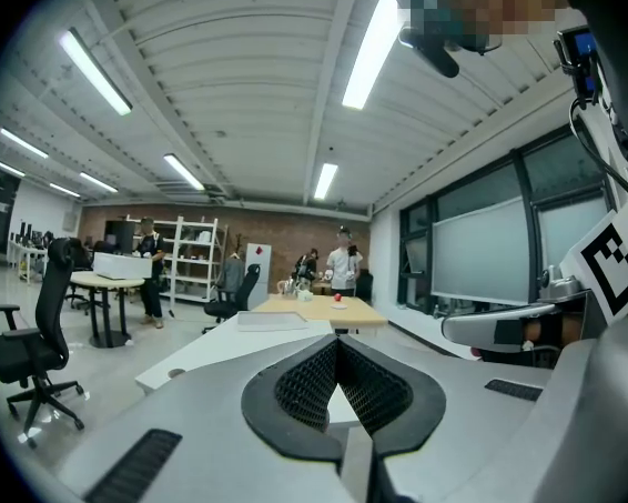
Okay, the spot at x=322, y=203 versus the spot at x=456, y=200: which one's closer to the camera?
The spot at x=456, y=200 is closer to the camera.
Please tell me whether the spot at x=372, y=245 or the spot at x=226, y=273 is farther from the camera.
The spot at x=372, y=245 is farther.
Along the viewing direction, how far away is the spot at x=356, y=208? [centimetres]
The camera is 433 centimeters from the spot at x=356, y=208.
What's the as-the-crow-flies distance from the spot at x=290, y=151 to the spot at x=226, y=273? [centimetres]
About 257 centimeters.
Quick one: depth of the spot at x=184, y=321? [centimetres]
About 235 centimeters.
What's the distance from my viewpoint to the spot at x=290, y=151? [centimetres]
About 237 centimeters.
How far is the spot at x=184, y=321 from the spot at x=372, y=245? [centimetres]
Roughly 424 centimeters.
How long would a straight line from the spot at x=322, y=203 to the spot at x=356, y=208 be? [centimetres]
Approximately 94 centimeters.
